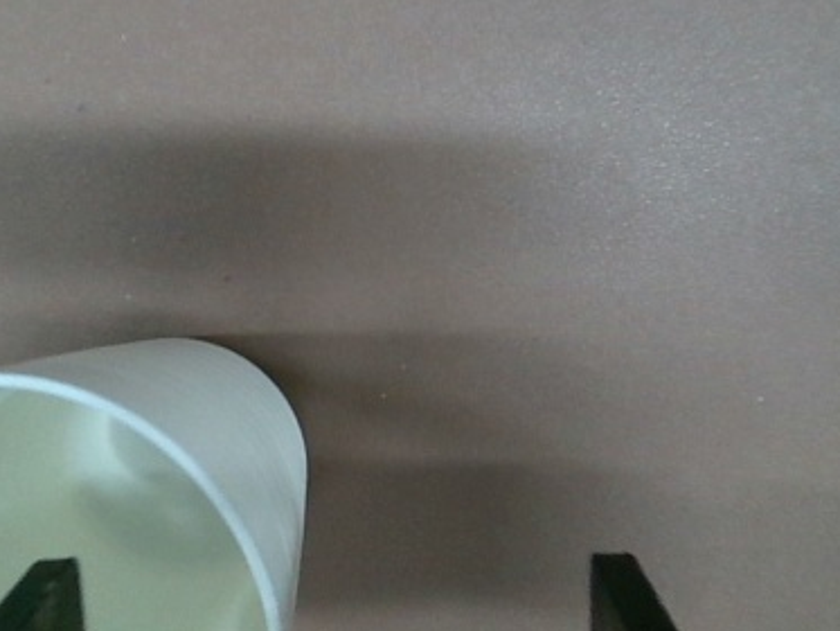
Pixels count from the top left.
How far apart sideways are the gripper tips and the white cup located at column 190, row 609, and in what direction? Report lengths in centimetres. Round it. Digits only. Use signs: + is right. -3
